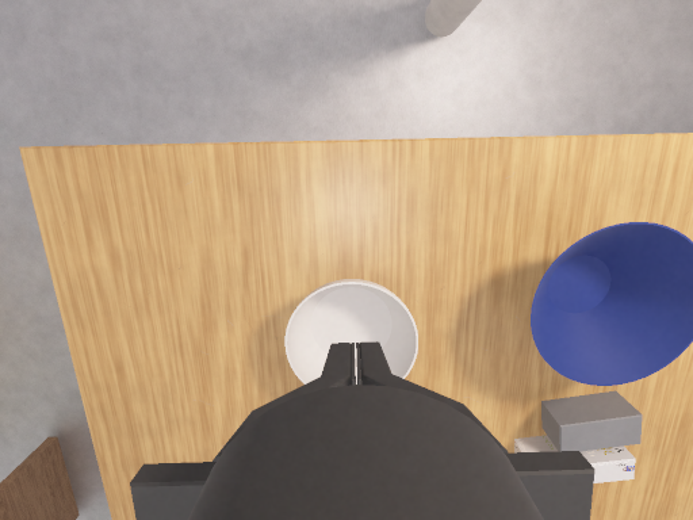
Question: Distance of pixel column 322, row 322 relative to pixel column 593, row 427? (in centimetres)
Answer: 28.7

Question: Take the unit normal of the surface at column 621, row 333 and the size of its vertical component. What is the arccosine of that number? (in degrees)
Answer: 54

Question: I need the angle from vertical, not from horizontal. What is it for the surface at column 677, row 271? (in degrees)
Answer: 35

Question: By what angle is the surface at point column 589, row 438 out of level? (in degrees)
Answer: 0

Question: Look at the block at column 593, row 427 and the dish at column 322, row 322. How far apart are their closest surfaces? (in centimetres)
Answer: 16.4

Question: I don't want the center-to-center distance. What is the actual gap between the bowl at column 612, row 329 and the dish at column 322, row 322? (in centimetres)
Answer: 9.5

